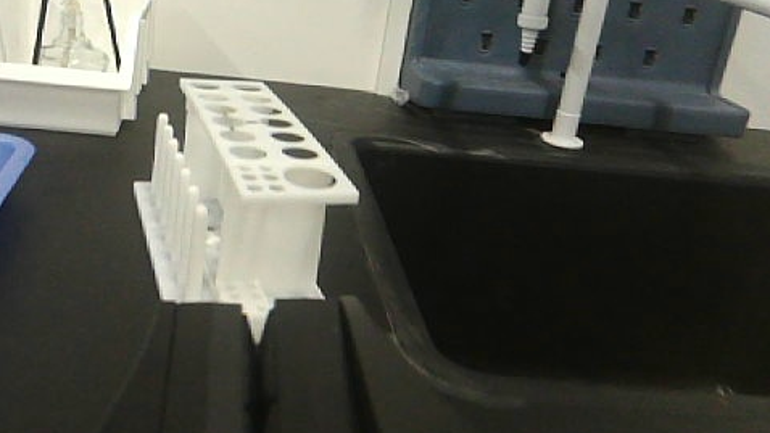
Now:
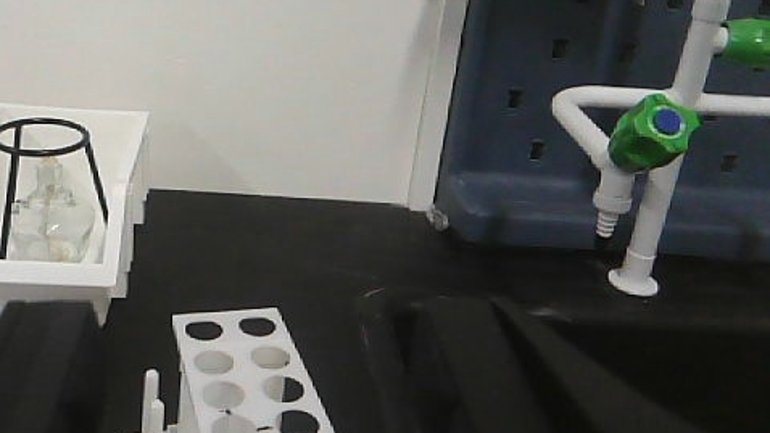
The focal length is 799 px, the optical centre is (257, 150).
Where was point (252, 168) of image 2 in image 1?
[241, 54]
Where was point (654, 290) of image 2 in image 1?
[580, 145]
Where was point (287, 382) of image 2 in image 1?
[269, 109]
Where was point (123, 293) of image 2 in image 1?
[133, 114]
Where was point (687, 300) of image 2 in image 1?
[606, 154]
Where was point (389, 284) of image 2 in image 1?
[355, 130]
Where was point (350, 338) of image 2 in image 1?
hidden
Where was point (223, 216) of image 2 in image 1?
hidden
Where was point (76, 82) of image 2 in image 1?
out of view
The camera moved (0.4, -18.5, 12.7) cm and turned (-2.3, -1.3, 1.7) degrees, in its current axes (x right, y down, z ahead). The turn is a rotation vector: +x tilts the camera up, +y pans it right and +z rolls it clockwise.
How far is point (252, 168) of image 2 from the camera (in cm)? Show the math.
Match in image 1: (241, 54)
Lens distortion: small
Without the rotation = (241, 54) rotated by (2.3, 1.3, -1.7) degrees = (256, 22)
Shift in y = 22 - 168 = -146 px
Pixels from centre = 22 - 150 = -128 px
Depth = (focal length × move down - pixels from centre × move ahead) / shift = (799 × (-18.5) - (-128) × 12.7) / (-146) = (-14781.5 - (-1625.6)) / (-146) = -13155.9 / (-146) = 90.1 cm
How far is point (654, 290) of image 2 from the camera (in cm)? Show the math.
Match in image 1: (580, 145)
Lens distortion: small
Without the rotation = (580, 145) rotated by (2.3, 1.3, -1.7) degrees = (601, 103)
Shift in y = 103 - 290 = -187 px
Pixels from centre = 103 - 150 = -47 px
Depth = (focal length × move down - pixels from centre × move ahead) / shift = (799 × (-18.5) - (-47) × 12.7) / (-187) = (-14781.5 - (-596.9)) / (-187) = -14184.6 / (-187) = 75.9 cm
